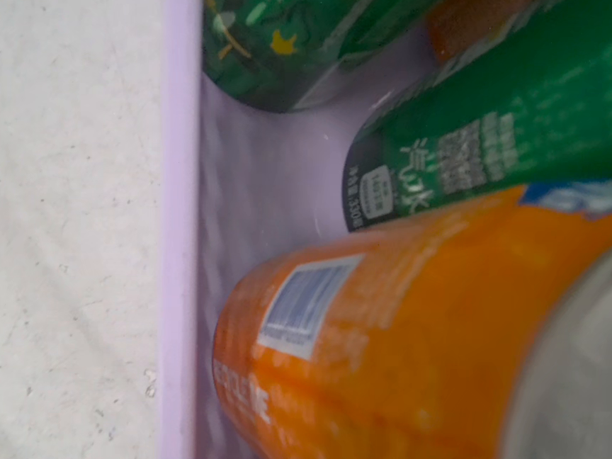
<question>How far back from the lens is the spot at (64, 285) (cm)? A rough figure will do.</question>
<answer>Somewhere near 14cm.</answer>
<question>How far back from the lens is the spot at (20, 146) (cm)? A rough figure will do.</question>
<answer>Somewhere near 14cm.</answer>
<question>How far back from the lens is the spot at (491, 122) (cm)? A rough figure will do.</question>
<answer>Somewhere near 12cm.</answer>
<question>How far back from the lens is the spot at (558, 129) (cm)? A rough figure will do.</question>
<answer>Somewhere near 10cm.</answer>
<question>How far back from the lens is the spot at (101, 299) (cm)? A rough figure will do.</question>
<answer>Somewhere near 14cm.</answer>
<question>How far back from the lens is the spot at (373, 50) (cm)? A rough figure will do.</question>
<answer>Somewhere near 14cm.</answer>
